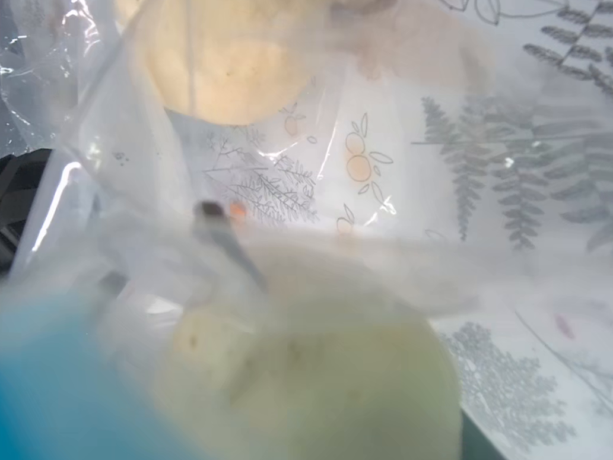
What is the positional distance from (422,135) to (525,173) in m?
0.035

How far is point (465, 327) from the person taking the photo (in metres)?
0.159

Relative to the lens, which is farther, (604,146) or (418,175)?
(418,175)

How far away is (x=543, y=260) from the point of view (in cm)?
12.9

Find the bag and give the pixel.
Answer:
(62, 97)

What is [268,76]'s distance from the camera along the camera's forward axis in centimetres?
15.1

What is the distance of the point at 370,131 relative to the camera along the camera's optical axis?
0.158 m

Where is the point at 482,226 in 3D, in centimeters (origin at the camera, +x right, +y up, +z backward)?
(6.0, 0.2, -13.9)

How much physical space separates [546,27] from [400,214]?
76mm

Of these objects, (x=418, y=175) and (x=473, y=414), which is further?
(x=473, y=414)

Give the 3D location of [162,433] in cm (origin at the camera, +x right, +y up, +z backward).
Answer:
(-2.6, -3.3, -7.3)

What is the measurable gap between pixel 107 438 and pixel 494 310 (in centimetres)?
12.7

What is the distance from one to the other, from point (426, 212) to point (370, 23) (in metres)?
0.069

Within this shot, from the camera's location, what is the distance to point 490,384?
0.159m

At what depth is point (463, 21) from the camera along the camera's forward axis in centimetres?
12.0

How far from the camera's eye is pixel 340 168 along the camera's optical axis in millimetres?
175

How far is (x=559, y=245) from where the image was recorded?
0.125m

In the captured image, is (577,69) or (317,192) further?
(317,192)
